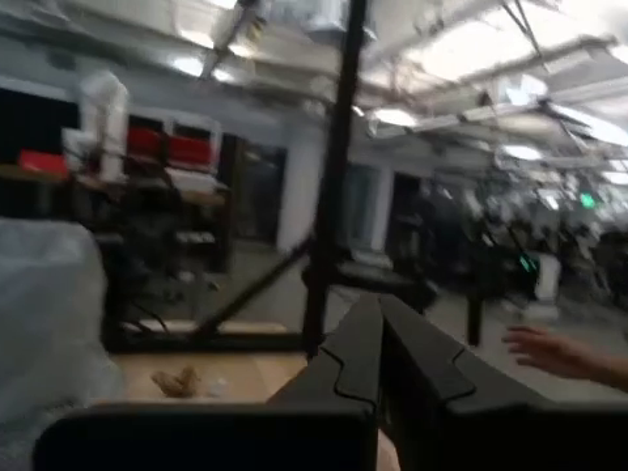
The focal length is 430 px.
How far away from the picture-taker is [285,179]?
5488 mm

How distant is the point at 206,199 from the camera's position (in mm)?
2990

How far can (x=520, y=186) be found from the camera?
518.6 centimetres

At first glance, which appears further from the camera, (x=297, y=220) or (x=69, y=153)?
(x=297, y=220)

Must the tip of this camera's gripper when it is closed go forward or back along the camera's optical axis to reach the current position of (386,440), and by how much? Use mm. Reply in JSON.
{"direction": "forward", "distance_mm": 421}

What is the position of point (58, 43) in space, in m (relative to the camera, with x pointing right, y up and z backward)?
(-2.589, 1.947, -4.461)

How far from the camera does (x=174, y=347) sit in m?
0.764

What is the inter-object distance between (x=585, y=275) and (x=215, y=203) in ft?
15.240

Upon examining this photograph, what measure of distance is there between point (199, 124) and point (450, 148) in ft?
10.169

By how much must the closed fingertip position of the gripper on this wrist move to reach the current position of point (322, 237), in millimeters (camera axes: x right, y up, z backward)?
(0, 16, -711)

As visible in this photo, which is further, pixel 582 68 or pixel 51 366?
pixel 582 68

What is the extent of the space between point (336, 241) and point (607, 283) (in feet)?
18.385

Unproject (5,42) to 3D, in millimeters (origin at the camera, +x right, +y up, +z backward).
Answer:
(-2996, 1883, -4321)

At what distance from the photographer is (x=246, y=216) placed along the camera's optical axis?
5.396 m

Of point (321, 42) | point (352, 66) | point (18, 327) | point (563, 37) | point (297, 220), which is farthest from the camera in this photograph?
point (297, 220)

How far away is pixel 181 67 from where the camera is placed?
15.766 ft

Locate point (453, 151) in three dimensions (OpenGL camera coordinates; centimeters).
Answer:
(178.9, 108.0, -532.0)

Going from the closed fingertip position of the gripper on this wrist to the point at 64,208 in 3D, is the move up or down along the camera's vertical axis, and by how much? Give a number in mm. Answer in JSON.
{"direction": "up", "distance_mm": 192}

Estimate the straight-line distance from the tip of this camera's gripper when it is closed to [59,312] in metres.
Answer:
0.214

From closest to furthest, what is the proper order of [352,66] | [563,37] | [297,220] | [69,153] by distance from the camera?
[352,66] < [69,153] < [563,37] < [297,220]

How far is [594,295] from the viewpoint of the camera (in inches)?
198.83

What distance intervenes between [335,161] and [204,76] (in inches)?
187.13

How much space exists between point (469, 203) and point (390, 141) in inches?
50.12

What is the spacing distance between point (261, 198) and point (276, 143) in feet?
2.355

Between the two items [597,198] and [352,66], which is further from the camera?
[597,198]

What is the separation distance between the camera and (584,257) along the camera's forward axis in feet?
16.637

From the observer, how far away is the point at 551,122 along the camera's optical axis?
5.068m
